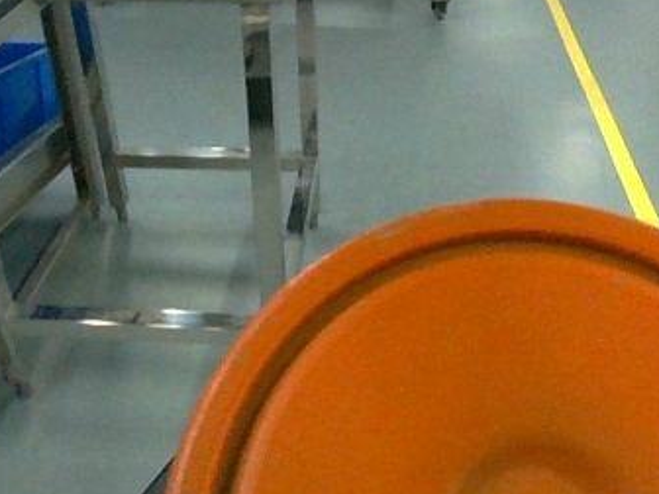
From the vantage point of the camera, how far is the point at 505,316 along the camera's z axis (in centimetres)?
8.0

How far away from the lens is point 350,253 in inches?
3.10

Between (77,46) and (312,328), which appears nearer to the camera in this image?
(312,328)

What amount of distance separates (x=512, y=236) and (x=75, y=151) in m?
1.85

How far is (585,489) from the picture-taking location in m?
0.08

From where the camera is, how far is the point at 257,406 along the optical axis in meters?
0.08

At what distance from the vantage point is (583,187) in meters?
2.07

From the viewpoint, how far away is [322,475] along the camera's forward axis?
0.258 ft

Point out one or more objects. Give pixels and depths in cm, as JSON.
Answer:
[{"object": "orange cap", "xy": [550, 442], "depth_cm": 8.1}]

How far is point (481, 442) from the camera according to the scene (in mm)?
82

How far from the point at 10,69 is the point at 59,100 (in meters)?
0.13

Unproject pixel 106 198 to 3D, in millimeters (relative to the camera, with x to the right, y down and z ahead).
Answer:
(-543, -120, 1954)

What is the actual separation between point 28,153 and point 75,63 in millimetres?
214

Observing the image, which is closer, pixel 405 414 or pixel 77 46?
pixel 405 414

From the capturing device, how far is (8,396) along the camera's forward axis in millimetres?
1479

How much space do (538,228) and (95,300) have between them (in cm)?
171.4

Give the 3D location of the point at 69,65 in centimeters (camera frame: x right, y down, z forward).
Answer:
(-54.9, -38.6, 166.9)
